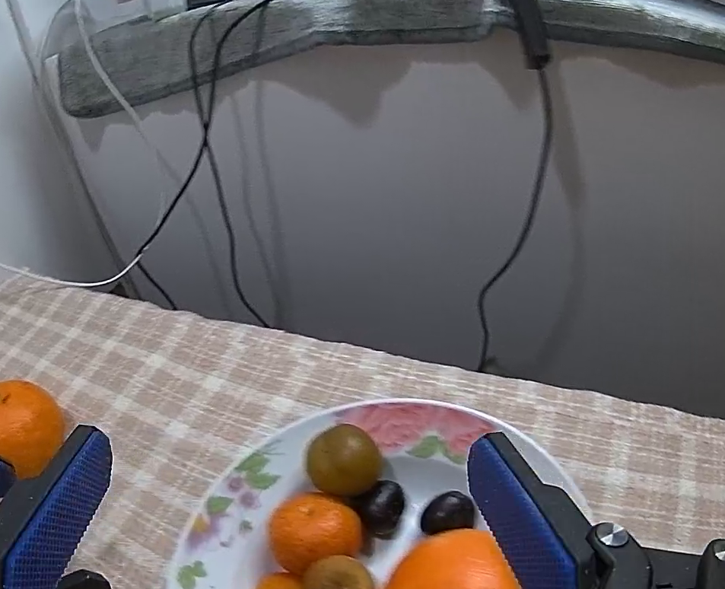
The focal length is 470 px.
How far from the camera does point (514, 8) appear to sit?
0.777ft

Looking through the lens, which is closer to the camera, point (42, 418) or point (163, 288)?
point (42, 418)

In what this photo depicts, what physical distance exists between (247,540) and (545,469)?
0.14m

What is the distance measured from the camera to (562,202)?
33.7 cm

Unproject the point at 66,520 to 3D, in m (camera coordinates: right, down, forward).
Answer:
(-0.059, 0.047, 0.074)

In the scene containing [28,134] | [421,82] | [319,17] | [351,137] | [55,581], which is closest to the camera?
[55,581]

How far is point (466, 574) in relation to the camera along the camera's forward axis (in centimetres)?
12.9

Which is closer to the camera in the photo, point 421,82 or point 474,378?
point 474,378

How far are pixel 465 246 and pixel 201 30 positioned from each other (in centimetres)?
28.2

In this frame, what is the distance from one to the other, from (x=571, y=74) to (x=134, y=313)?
364 millimetres

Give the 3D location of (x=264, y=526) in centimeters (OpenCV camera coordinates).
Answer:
(-4.2, 10.6, 19.1)

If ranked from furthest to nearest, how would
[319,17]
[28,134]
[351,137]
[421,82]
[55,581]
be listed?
[28,134]
[351,137]
[421,82]
[319,17]
[55,581]

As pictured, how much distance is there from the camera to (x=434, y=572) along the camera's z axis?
135 mm

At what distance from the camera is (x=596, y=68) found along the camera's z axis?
0.26 metres

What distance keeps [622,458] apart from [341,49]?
0.32 metres

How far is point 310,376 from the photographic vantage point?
0.28 metres

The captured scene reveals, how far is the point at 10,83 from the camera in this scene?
360mm

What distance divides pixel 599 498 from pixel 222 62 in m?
0.39

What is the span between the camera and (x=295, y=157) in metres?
0.39

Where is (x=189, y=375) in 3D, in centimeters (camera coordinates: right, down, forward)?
(-11.1, 5.3, 28.5)

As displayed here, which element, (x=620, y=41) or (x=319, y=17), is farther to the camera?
(x=319, y=17)

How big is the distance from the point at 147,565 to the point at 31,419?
0.11 m

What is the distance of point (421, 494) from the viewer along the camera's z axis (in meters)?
0.21
